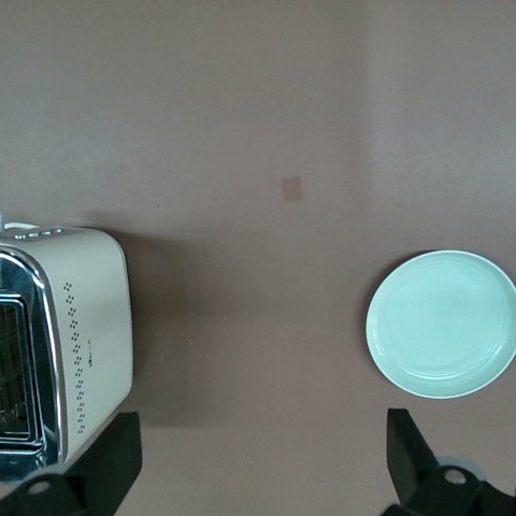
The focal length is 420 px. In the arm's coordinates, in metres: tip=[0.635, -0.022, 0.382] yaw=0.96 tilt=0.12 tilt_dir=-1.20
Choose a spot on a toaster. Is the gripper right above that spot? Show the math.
Toaster: at (39, 352)
Where the gripper would land: (304, 254)
Offset right in the picture ≈ -0.246 m
Offset up in the picture ≈ -0.061 m
Picture right, in the arm's axes = (cos(yaw), sin(yaw)) = (cos(0.96), sin(0.96)) = (0.574, 0.819)
Picture up, in the arm's axes = (-sin(yaw), cos(yaw)) = (-0.819, 0.574)
Move = offset right × picture right + offset up × picture up = -0.246 × (0.574, 0.819) + (-0.061) × (-0.819, 0.574) = (-0.091, -0.236) m
Target = tip + move = (0.635, -0.022) + (-0.091, -0.236) = (0.544, -0.258) m
Distance to move = √((-0.091)² + (-0.236)²) = 0.253 m
Lined up (within 0.02 m)? 0.253 ≥ 0.02, so no
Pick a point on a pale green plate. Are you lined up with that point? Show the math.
Pale green plate: at (445, 316)
Where the gripper would land: (304, 254)
Offset right in the picture ≈ 0.183 m
Offset up in the picture ≈ -0.084 m
Picture right, in the arm's axes = (cos(yaw), sin(yaw)) = (cos(0.96), sin(0.96)) = (0.574, 0.819)
Picture up, in the arm's axes = (-sin(yaw), cos(yaw)) = (-0.819, 0.574)
Move = offset right × picture right + offset up × picture up = 0.183 × (0.574, 0.819) + (-0.084) × (-0.819, 0.574) = (0.174, 0.102) m
Target = tip + move = (0.635, -0.022) + (0.174, 0.102) = (0.809, 0.080) m
Distance to move = √(0.174² + 0.102²) = 0.202 m
Lined up (within 0.02 m)? 0.202 ≥ 0.02, so no
